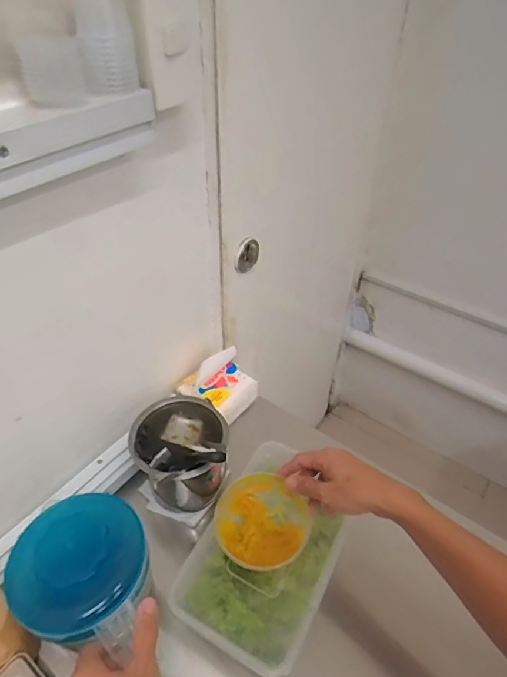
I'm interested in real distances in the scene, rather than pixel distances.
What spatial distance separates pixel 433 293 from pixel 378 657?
35.98 inches

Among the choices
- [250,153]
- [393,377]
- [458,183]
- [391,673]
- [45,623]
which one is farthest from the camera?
[393,377]

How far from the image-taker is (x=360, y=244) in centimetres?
128.0

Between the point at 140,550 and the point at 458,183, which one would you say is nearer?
the point at 140,550

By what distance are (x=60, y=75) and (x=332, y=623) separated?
820mm

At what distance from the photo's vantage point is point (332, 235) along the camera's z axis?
4.300 ft

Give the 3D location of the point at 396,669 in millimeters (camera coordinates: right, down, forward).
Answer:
(218, 507, 689)

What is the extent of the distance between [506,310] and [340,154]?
1.935 feet

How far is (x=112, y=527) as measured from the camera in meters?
0.476

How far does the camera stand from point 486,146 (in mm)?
705

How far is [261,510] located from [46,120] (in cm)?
48.4

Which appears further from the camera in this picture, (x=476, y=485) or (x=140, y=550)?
(x=476, y=485)

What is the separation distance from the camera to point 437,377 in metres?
1.411

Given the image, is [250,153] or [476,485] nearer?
[250,153]

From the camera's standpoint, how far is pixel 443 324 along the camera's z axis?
137.5 centimetres

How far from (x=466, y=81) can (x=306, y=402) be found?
46.59 inches

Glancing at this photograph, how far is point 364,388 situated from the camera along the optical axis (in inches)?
66.18

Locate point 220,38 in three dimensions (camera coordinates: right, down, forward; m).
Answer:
(-0.039, -0.360, 0.540)

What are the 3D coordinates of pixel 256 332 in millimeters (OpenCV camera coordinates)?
(11, -19, 1567)

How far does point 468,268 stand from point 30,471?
1033mm

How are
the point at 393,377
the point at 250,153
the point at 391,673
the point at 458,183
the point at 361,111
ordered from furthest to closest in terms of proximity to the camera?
the point at 393,377, the point at 250,153, the point at 361,111, the point at 458,183, the point at 391,673

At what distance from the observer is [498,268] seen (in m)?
1.036

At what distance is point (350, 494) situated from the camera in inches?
19.28
